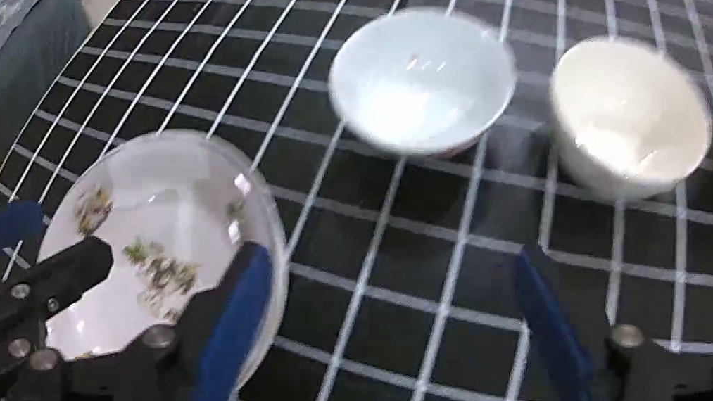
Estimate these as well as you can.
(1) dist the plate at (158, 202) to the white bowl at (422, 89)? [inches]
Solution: Somewhere around 7.7in.
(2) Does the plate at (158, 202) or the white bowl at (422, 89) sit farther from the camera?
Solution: the white bowl
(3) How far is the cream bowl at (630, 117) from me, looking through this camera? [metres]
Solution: It's roughly 0.271m from the lens.
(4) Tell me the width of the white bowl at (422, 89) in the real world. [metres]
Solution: I'd put it at 0.114m.
